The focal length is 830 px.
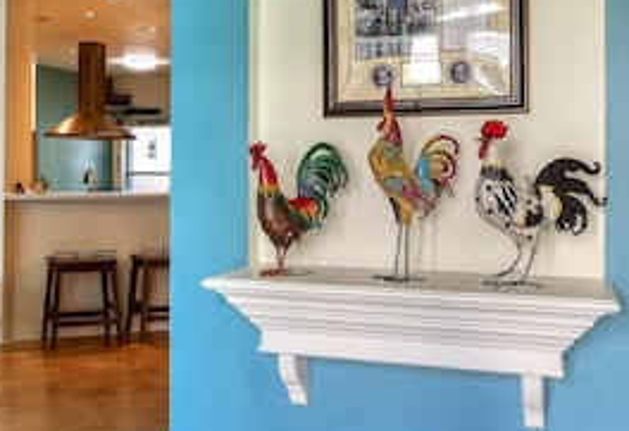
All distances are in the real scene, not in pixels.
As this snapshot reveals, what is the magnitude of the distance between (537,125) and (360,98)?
24.7 inches

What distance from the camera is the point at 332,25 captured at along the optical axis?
3096mm

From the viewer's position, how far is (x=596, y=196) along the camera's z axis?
2.81 metres

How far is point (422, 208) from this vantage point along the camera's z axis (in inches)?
114

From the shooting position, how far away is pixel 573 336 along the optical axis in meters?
2.62

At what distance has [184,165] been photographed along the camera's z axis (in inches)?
126

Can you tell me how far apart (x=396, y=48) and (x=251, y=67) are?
550 millimetres

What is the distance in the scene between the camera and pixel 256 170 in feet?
10.1

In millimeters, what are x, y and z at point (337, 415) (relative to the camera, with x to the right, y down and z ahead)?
(76, 732, 3084)

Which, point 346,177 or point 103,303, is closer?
point 346,177

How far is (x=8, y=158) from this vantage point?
6.31 metres

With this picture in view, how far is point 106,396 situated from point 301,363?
218 centimetres

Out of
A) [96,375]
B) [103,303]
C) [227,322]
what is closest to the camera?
[227,322]

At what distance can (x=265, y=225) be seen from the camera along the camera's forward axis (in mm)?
2977

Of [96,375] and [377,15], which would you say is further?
[96,375]

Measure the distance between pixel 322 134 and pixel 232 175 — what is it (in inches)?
14.9

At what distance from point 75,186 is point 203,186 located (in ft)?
32.9

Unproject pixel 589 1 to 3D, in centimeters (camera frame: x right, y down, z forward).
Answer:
(91, -72, 283)

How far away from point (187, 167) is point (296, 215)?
0.52m

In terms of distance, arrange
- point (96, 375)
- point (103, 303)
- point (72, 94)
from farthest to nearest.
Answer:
point (72, 94), point (103, 303), point (96, 375)

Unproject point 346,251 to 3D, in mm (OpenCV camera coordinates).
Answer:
(115, 133, 3159)

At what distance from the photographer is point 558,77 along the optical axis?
2.88m
